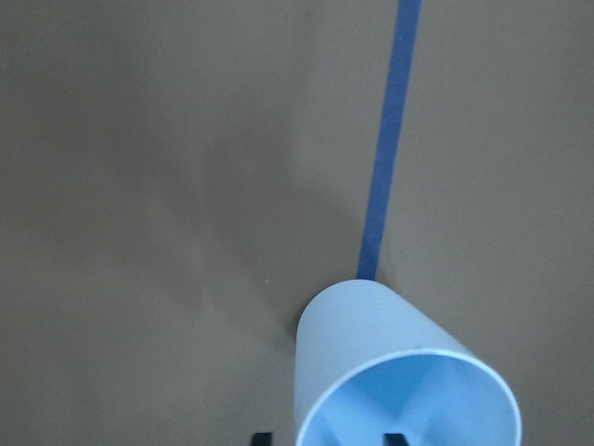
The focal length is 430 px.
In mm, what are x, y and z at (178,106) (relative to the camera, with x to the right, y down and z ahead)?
(-51, -51, 184)

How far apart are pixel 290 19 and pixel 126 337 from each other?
0.164 meters

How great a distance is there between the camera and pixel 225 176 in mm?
195

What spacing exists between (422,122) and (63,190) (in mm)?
164

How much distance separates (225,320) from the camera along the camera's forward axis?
213 millimetres

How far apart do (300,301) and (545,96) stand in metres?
0.154

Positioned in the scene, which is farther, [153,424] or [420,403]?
[153,424]

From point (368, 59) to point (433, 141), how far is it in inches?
1.95

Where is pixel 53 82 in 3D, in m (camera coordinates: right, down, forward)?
(-0.100, -0.058, 0.176)

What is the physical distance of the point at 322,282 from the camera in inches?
8.45

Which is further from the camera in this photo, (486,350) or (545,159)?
(486,350)

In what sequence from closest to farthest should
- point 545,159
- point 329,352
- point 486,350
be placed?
point 329,352
point 545,159
point 486,350

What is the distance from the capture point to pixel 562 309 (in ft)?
0.781

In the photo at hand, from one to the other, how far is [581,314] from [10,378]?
300mm

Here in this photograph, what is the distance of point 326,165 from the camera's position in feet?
0.654

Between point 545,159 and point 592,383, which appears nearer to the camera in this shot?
point 545,159

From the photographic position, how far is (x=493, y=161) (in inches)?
8.27

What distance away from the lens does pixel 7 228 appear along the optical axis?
0.617 feet

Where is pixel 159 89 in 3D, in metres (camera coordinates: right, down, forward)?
(-0.058, -0.057, 0.181)

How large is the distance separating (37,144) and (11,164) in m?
0.014

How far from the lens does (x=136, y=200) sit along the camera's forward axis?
0.630 ft

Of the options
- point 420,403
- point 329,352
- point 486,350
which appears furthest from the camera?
point 486,350

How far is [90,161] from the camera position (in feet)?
0.608
